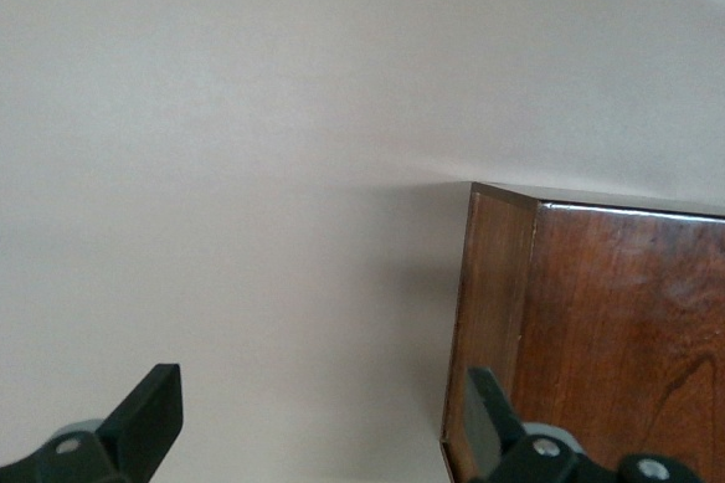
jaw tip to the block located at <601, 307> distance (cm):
31.1
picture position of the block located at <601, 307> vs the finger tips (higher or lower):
higher
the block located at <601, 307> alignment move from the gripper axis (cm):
right: 21.3, down: 3.7
